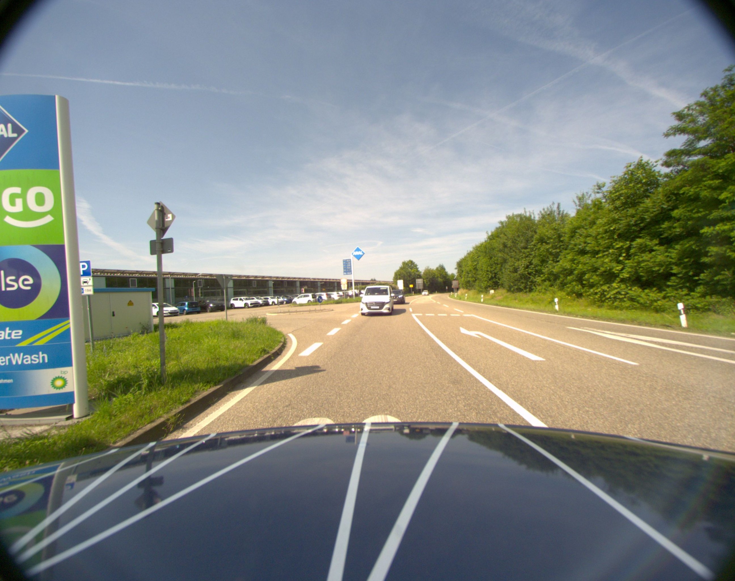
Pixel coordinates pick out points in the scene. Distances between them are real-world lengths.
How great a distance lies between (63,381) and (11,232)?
5.79 ft

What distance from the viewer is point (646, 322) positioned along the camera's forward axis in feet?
38.1

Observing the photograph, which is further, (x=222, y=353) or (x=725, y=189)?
(x=725, y=189)

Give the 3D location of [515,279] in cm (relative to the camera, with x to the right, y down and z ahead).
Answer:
(1665, -160, 2925)

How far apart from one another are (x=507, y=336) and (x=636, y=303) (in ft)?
38.6

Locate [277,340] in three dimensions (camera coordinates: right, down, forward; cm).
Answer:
(-293, 150, 829)

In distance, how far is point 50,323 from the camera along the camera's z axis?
9.77ft

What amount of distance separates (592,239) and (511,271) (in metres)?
12.2

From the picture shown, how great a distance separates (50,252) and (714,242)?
20.6 m

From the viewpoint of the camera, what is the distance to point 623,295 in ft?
50.1

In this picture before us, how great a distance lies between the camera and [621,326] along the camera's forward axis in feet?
37.7

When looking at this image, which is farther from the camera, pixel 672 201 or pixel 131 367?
pixel 672 201

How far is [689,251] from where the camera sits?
12.0 metres

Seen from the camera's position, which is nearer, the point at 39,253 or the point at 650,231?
the point at 39,253

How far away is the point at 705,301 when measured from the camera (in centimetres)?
1170

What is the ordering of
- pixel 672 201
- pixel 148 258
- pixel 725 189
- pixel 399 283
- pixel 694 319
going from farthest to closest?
pixel 399 283 → pixel 672 201 → pixel 694 319 → pixel 725 189 → pixel 148 258

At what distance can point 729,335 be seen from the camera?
8810 mm

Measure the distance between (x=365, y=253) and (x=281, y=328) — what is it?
1029 inches

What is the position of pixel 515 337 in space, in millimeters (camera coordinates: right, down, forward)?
(5080, 1515, 8950)

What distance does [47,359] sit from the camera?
297 cm

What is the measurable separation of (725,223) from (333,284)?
62063 millimetres

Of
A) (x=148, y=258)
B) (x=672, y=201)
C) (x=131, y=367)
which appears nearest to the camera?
(x=148, y=258)

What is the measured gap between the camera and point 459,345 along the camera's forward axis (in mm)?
7610
